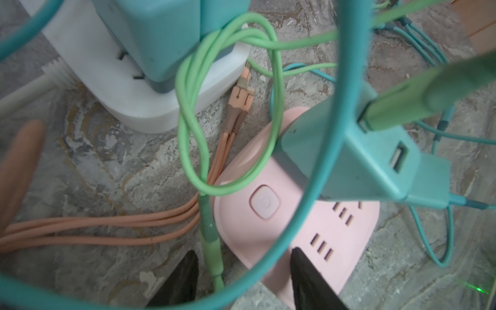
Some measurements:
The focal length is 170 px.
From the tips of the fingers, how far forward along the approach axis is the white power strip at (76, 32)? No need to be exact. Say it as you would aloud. Four centimetres.
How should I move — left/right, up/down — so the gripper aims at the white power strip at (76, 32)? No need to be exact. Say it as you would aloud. Eight centimetres left / ten centimetres up.
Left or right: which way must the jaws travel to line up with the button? Right.
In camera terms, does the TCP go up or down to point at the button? Up.
